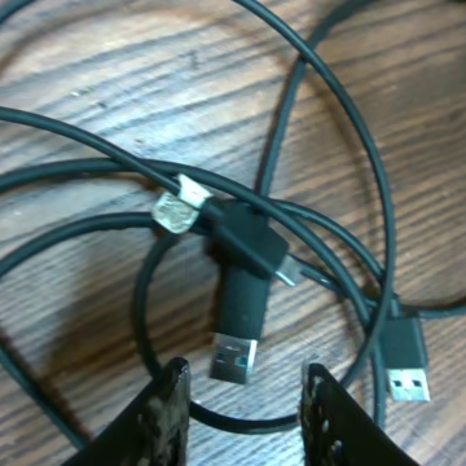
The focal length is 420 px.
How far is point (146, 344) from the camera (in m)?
0.12
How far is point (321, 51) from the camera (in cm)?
14.2
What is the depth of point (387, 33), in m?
0.15
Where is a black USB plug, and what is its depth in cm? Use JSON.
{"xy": [404, 357], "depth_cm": 13.5}
